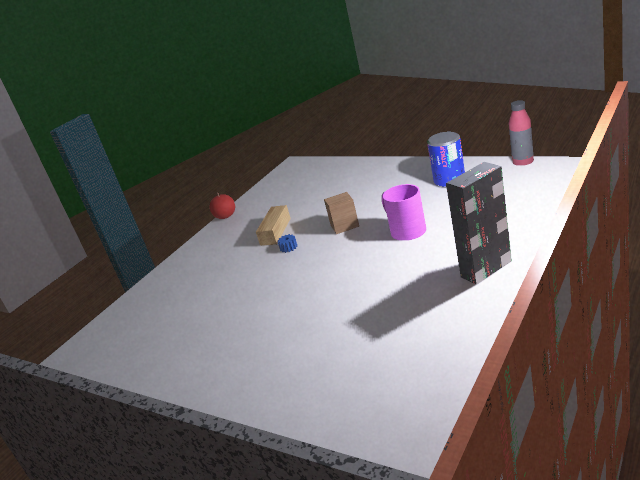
1. Depth reading at the box located at (479, 221)? (in meters) Just the number.
1.09
2. Which is closer: pixel (486, 204), the can located at (445, 157)?
pixel (486, 204)
3. Not the pixel distance, the real one: how far is the box located at (479, 221) from the mug located at (404, 212)? (in meters) Just the number.
0.23
4. How far away does pixel (328, 79) sit from the point where this was shot? (in meters) Just the number.
5.35
5. the depth at the mug located at (404, 212)? (in meters) Just the number.
1.29
